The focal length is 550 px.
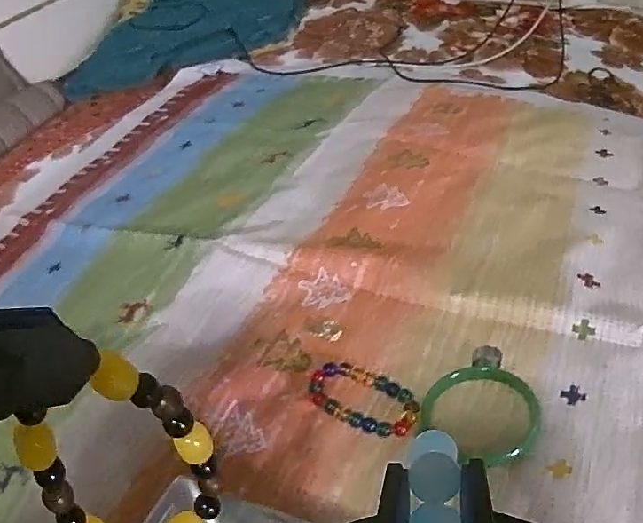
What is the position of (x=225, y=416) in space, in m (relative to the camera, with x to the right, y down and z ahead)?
(-0.061, 0.092, 0.323)

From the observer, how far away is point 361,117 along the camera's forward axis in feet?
2.063

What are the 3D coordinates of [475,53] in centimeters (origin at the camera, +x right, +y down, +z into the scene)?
(21.8, -32.4, 77.2)

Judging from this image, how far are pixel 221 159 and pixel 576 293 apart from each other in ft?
1.300

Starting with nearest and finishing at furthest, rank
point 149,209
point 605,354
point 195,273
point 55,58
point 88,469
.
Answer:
point 88,469, point 605,354, point 195,273, point 149,209, point 55,58

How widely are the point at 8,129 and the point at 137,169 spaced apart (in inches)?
12.87

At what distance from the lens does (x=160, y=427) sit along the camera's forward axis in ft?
1.039

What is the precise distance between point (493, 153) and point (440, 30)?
0.407m

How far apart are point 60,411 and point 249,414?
0.139 meters

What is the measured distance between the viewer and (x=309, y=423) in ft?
1.046

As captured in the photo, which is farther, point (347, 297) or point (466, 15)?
point (466, 15)

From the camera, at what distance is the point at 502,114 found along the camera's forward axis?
2.026 feet

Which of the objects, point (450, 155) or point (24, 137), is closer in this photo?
point (450, 155)

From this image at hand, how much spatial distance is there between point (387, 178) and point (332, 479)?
0.312 meters

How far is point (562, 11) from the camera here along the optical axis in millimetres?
834

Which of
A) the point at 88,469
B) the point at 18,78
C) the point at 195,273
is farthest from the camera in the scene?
the point at 18,78

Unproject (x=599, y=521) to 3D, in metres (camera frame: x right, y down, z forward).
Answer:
(0.142, 0.135, 0.235)

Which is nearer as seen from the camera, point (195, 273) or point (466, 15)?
point (195, 273)

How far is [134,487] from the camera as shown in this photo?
28.4cm

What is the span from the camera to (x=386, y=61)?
2.564ft

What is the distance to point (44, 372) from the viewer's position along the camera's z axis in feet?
0.359

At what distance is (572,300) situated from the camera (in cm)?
36.6

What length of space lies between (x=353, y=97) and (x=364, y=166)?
18.0cm
